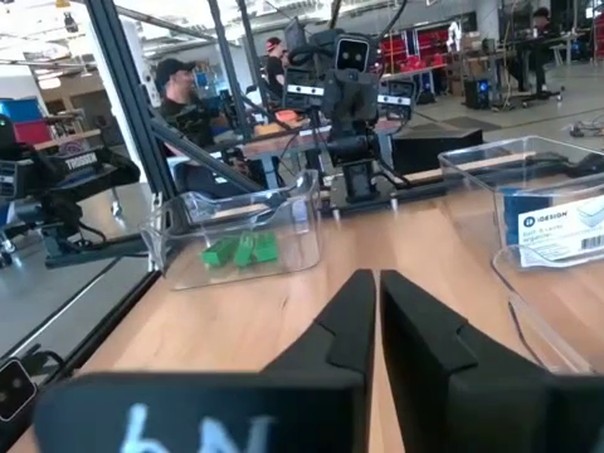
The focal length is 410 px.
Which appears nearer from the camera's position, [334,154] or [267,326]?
[267,326]

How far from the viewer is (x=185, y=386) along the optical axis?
35mm

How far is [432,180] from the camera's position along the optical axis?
761 mm

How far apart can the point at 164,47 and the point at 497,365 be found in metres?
5.314

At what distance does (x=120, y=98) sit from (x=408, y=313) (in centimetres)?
74.9

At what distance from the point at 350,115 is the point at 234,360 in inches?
13.95

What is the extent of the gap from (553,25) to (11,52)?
247.40 inches

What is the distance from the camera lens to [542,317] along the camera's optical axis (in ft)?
1.163

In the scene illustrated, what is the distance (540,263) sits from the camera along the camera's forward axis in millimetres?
417

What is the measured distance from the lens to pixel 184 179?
2.553 ft

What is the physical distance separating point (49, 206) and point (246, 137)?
1.443m

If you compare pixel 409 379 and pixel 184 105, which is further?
pixel 184 105

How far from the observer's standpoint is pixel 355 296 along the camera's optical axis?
0.090 meters

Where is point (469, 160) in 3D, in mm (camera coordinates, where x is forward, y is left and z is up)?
(663, -284, 112)

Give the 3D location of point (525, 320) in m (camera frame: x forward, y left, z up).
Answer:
(0.355, -0.205, -0.086)

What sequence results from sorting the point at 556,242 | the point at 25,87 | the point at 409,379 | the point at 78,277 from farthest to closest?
the point at 25,87 → the point at 78,277 → the point at 556,242 → the point at 409,379

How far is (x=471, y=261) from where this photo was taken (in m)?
0.481

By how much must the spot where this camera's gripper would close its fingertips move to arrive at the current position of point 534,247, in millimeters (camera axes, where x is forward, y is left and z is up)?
(301, -226, -4)

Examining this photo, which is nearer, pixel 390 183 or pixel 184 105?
pixel 390 183

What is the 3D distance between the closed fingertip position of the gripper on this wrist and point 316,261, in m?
0.472

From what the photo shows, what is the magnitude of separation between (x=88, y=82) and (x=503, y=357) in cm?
548.2

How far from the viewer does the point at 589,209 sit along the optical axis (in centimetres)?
38.9

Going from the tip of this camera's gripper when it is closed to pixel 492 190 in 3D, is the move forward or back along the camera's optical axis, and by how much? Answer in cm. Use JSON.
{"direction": "forward", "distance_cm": 30.7}

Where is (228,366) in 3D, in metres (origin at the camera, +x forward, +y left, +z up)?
(0.407, 0.071, -0.138)

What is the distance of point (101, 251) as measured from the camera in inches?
32.90

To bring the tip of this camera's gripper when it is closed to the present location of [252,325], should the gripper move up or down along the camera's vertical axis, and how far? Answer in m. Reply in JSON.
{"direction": "down", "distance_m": 0.094}

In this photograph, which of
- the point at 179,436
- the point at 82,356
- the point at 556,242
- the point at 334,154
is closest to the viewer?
the point at 179,436
